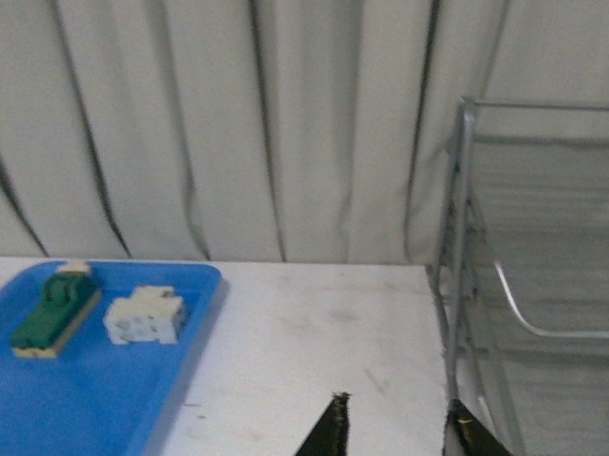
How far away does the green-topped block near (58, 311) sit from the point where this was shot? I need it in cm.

57.0

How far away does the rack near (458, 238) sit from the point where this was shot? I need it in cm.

46.1

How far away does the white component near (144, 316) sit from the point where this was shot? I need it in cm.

54.8

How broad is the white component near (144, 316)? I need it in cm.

8.5

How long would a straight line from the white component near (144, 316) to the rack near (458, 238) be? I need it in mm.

348

